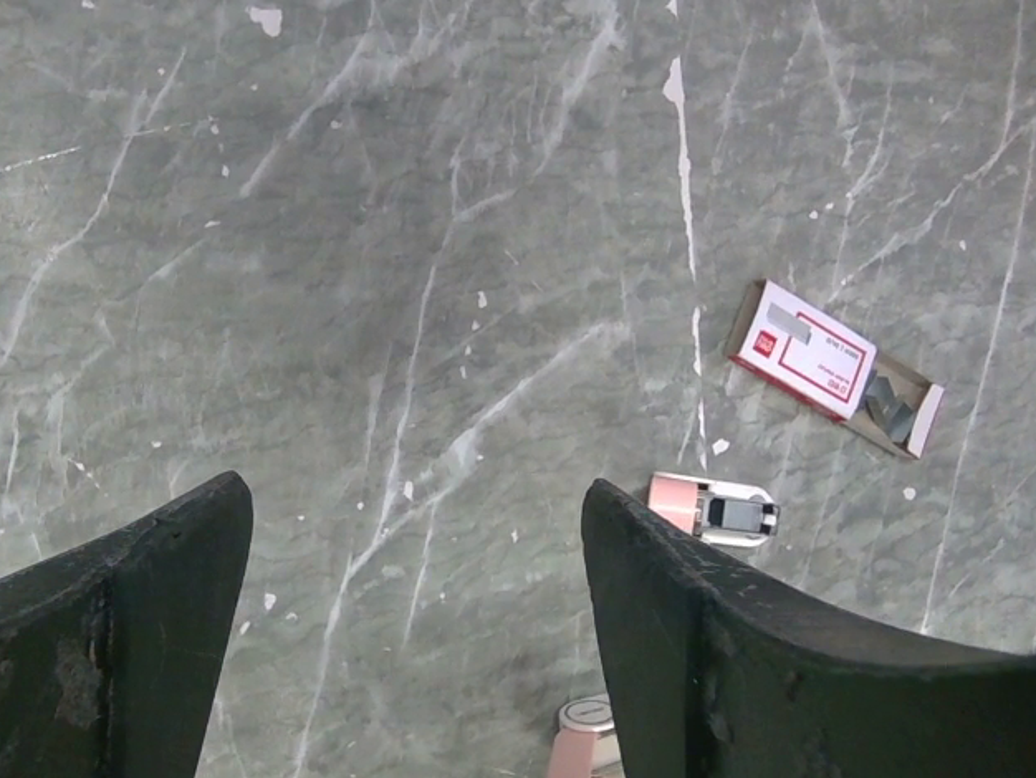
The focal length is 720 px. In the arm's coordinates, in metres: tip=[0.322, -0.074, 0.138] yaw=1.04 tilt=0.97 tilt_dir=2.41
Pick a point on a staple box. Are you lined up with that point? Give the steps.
Staple box: pixel (788, 343)
Where the gripper would land if lowered straight down: (333, 463)
Gap right in the image ≈ 0.199 m
Gap up in the image ≈ 0.053 m
Image right, in the arm's axes = (cos(yaw), sin(yaw)) = (cos(1.04), sin(1.04)) = (0.506, 0.862)
Image up, in the arm's axes = (-sin(yaw), cos(yaw)) = (-0.862, 0.506)
Move = gap right * image right + gap up * image up = 0.199 * (0.506, 0.862) + 0.053 * (-0.862, 0.506) = (0.055, 0.198) m
Goal = tip + move = (0.322, -0.074) + (0.055, 0.198) = (0.377, 0.124) m
Length of the move = sqrt(0.055^2 + 0.198^2) = 0.205 m
Lined up (within 0.02 m)? 0.205 >= 0.02, so no
